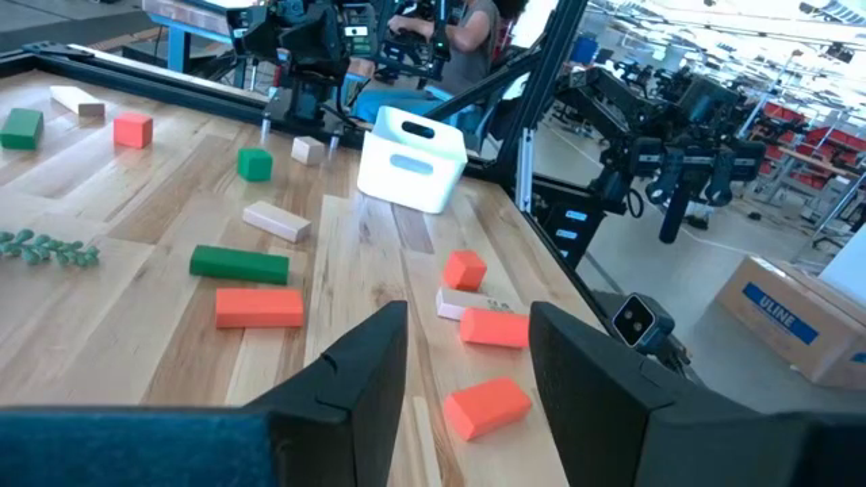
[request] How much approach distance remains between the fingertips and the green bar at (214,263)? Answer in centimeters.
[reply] Roughly 23.0 cm.
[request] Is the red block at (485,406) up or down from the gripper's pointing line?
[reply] In the gripper frame, the vertical direction toward the red block at (485,406) is down.
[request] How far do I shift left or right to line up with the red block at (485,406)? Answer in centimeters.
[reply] Should be 2.4 cm to the right.
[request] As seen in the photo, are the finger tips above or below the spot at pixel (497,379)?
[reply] The finger tips appear above the spot at pixel (497,379) in the photo.
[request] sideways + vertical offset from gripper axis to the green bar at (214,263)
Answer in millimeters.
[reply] To center the green bar at (214,263) on the tool axis, the gripper moves 190 mm to the left and 77 mm down.
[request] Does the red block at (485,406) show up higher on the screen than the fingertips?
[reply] No.
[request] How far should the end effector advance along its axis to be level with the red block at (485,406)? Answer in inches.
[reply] It's 6.1 in.
